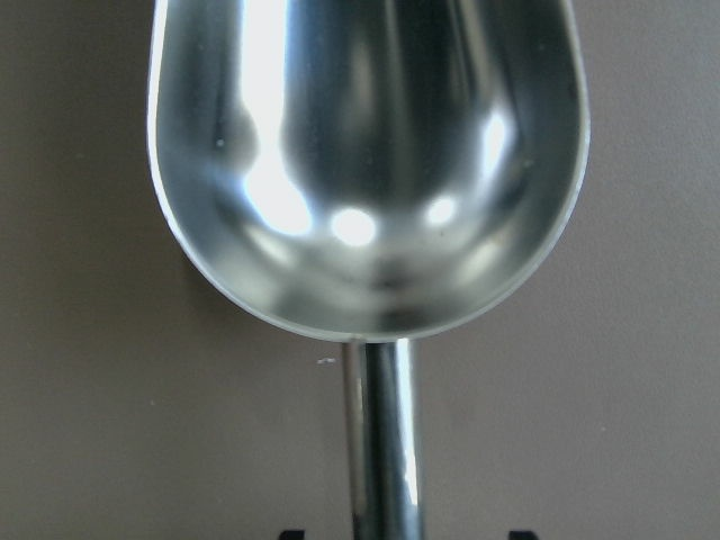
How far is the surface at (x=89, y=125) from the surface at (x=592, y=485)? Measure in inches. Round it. Best guess: 8 inches.
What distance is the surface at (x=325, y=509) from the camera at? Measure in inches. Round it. Roughly 7 inches.
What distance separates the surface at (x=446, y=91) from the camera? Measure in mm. 134 millimetres or so.
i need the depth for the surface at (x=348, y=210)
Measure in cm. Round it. Estimated at 14 centimetres.
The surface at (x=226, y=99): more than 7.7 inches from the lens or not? nope
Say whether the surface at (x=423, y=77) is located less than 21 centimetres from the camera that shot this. yep
